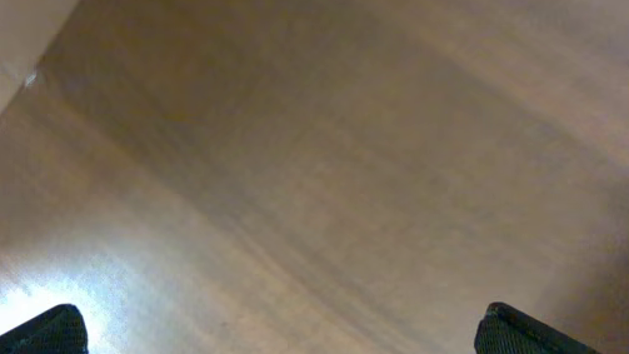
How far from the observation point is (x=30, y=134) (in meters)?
0.463

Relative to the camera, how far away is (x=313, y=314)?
402 millimetres

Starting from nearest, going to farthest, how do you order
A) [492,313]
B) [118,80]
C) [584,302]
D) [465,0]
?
1. [492,313]
2. [584,302]
3. [465,0]
4. [118,80]

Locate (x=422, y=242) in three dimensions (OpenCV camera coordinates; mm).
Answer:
(103, 63, 399)

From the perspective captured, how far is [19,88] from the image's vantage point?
1.549 feet

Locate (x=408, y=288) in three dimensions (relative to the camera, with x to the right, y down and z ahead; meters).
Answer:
(0.089, 0.107, 0.395)

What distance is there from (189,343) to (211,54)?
31.2cm

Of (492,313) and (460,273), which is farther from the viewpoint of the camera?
(460,273)

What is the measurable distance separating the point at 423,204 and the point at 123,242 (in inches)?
12.64

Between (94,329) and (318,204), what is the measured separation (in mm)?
282

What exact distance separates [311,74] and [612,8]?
0.293 meters

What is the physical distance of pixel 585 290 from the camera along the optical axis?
379 mm

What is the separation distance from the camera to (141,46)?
459mm

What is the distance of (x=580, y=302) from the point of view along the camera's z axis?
1.240 ft

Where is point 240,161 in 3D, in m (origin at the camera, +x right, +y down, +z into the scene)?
(-0.079, -0.016, 0.429)

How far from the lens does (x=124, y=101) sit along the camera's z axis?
1.487ft

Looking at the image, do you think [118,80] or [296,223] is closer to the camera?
[296,223]

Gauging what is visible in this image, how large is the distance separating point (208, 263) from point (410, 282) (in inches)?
8.10

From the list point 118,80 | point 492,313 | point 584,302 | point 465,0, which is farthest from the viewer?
point 118,80

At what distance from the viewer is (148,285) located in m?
0.425

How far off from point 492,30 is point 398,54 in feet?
0.307

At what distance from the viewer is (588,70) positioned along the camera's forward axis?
40.0 centimetres
